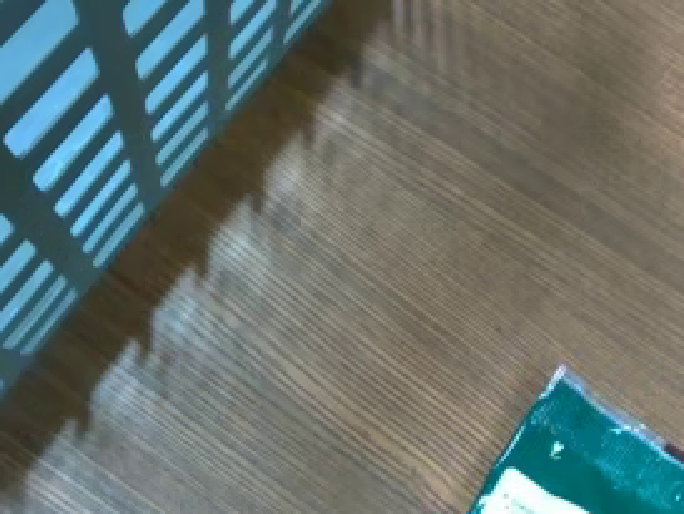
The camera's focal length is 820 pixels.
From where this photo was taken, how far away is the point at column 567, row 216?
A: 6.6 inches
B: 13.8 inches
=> B
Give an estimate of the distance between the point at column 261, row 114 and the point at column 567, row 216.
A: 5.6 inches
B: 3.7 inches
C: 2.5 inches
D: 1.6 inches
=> A
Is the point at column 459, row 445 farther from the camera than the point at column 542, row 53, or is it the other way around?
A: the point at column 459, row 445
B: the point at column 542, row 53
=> B
